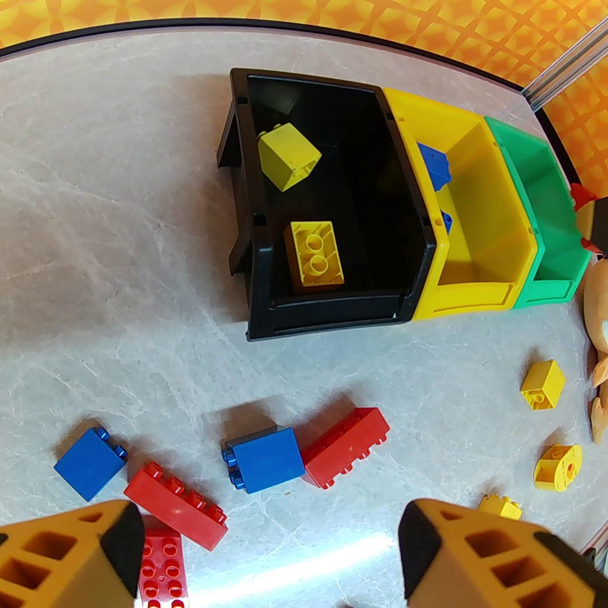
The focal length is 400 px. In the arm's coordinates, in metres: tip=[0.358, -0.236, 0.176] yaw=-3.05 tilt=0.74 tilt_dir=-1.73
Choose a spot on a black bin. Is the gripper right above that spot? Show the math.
Black bin: pixel (362, 186)
Going straight down, the gripper lands at: (185, 449)
Gap right in the picture ≈ 0.127 m
Gap up in the picture ≈ 0.196 m
Picture right, in the arm's axes = (cos(yaw), sin(yaw)) = (cos(-3.05), sin(-3.05)) = (-0.996, -0.091)
Picture up, in the arm's axes = (-sin(yaw), cos(yaw)) = (0.091, -0.996)
Move = gap right * picture right + gap up * picture up = 0.127 * (-0.996, -0.091) + 0.196 * (0.091, -0.996) = (-0.109, -0.207) m
Goal = tip + move = (0.358, -0.236) + (-0.109, -0.207) = (0.249, -0.443) m
Distance to move = sqrt((-0.109)^2 + (-0.207)^2) = 0.234 m
Lined up (within 0.02 m)? 0.234 >= 0.02, so no
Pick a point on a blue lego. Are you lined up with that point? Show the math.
Blue lego: pixel (93, 459)
Going straight down, the gripper lands at: (185, 449)
Gap right in the picture ≈ -0.060 m
Gap up in the picture ≈ -0.008 m
Picture right, in the arm's axes = (cos(yaw), sin(yaw)) = (cos(-3.05), sin(-3.05)) = (-0.996, -0.091)
Picture up, in the arm's axes = (-sin(yaw), cos(yaw)) = (0.091, -0.996)
Move = gap right * picture right + gap up * picture up = -0.060 * (-0.996, -0.091) + (-0.008) * (0.091, -0.996) = (0.059, 0.013) m
Goal = tip + move = (0.358, -0.236) + (0.059, 0.013) = (0.417, -0.223) m
Distance to move = sqrt(0.059^2 + 0.013^2) = 0.060 m
Lined up (within 0.02 m)? 0.060 >= 0.02, so no
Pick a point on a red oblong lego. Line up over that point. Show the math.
Red oblong lego: pixel (331, 456)
Going straight down, the gripper lands at: (185, 449)
Gap right in the picture ≈ 0.087 m
Gap up in the picture ≈ -0.004 m
Picture right, in the arm's axes = (cos(yaw), sin(yaw)) = (cos(-3.05), sin(-3.05)) = (-0.996, -0.091)
Picture up, in the arm's axes = (-sin(yaw), cos(yaw)) = (0.091, -0.996)
Move = gap right * picture right + gap up * picture up = 0.087 * (-0.996, -0.091) + (-0.004) * (0.091, -0.996) = (-0.087, -0.004) m
Goal = tip + move = (0.358, -0.236) + (-0.087, -0.004) = (0.271, -0.240) m
Distance to move = sqrt((-0.087)^2 + (-0.004)^2) = 0.087 m
Lined up already (within 0.02 m)? 0.087 >= 0.02, so no
